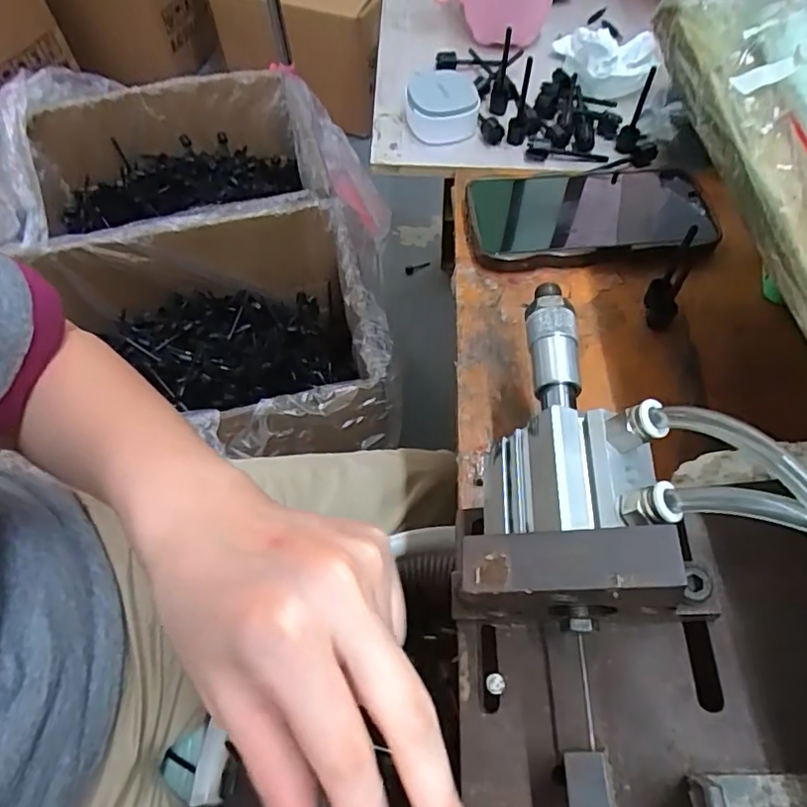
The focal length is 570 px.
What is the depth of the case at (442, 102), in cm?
44.6
